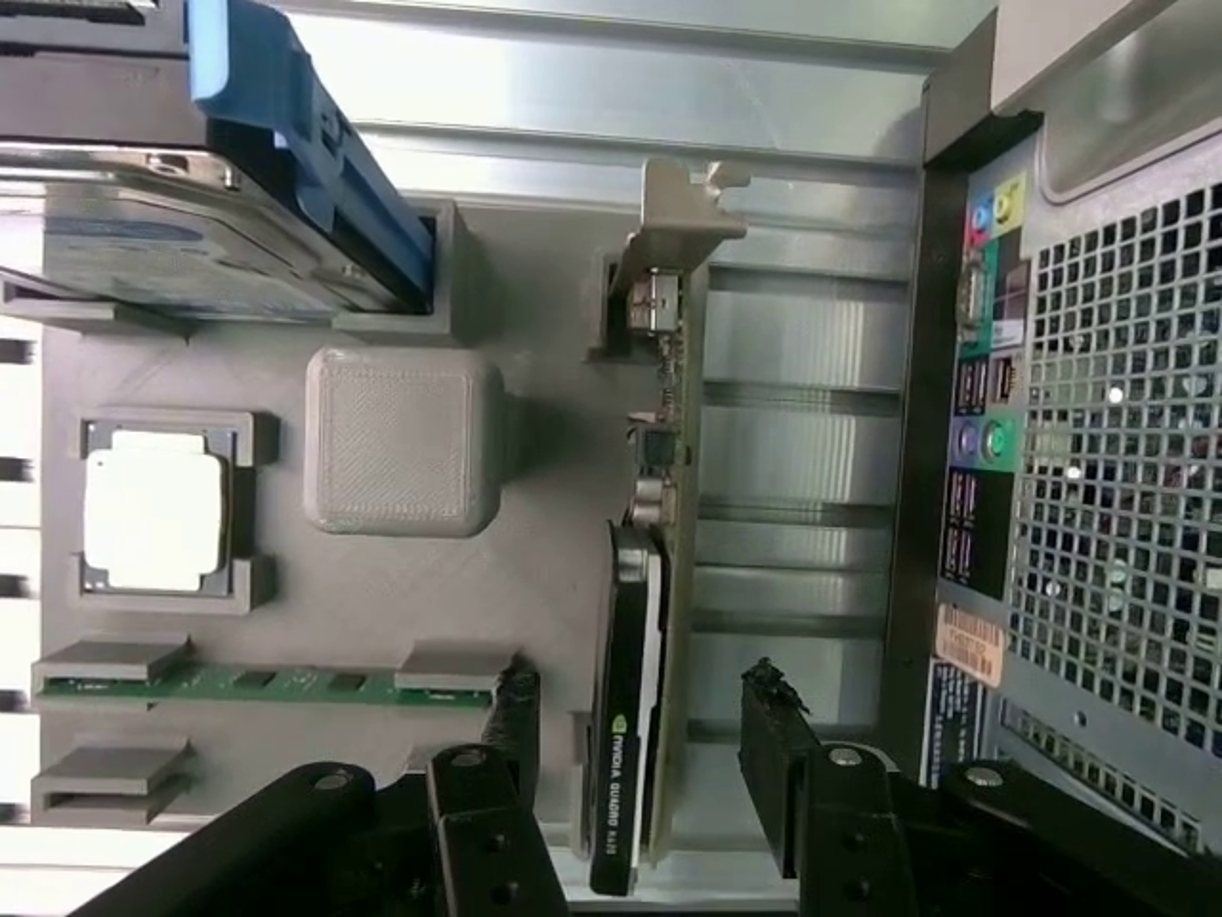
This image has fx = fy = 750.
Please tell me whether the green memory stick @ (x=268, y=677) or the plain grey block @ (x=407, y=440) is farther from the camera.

That would be the green memory stick.

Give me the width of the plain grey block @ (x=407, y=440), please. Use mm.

Approximately 29mm.

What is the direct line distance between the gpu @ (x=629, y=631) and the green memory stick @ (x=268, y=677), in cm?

~13.2cm

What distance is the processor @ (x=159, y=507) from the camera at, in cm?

23.3cm, roughly.

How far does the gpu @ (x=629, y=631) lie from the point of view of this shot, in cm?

Approximately 18.0cm.

